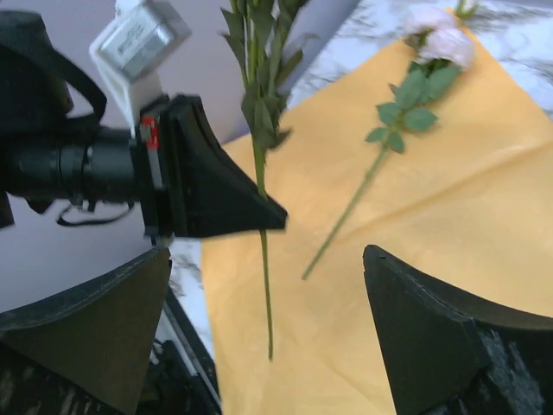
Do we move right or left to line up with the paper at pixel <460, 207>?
Right
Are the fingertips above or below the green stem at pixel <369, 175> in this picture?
Below
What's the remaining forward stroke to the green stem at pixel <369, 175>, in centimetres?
About 28.4 centimetres
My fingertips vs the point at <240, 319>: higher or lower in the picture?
Higher
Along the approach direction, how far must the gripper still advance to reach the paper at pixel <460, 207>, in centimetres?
About 19.3 centimetres
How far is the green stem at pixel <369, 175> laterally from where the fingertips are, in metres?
Right: 0.143 metres
